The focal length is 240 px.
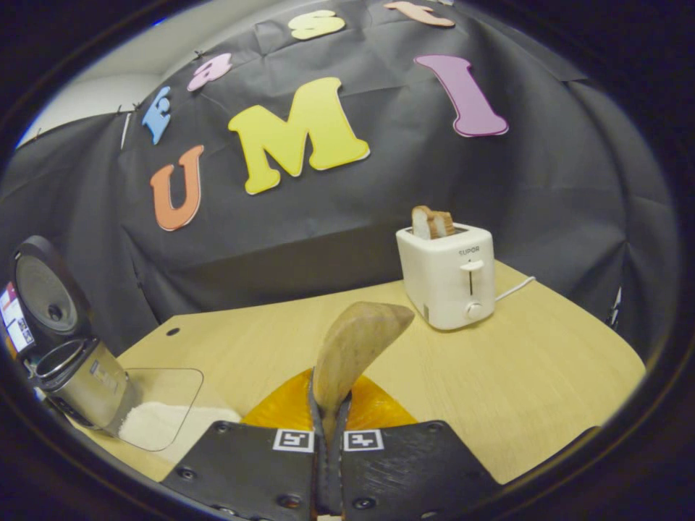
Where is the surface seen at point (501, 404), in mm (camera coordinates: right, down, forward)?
(185, 178, 179)

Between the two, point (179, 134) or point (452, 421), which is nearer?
point (452, 421)

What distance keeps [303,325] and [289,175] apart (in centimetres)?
42.0

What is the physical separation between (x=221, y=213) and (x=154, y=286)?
1.911ft

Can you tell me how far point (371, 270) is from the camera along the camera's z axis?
24.34 inches

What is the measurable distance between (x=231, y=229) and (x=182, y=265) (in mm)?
294

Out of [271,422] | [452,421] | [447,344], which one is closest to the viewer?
[271,422]

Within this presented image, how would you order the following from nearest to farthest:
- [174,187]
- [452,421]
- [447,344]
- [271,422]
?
[271,422] → [452,421] → [447,344] → [174,187]

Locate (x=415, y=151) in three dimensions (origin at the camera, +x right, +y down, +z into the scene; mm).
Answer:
(156, -280, 473)

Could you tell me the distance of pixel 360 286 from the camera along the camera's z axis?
647 millimetres

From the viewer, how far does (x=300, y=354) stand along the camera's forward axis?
386 mm

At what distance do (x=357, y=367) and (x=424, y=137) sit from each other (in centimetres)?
54.4

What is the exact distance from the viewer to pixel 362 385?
0.11 metres

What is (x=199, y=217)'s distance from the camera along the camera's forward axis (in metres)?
0.67

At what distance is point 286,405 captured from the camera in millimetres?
87

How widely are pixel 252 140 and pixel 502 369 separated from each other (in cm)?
79.2

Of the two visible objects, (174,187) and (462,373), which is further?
(174,187)

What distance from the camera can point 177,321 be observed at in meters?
0.69

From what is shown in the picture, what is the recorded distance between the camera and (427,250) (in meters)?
0.35

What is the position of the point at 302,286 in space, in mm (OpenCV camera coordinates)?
(-126, 84, 666)

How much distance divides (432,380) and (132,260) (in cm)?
125.9

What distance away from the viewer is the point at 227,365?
14.84 inches
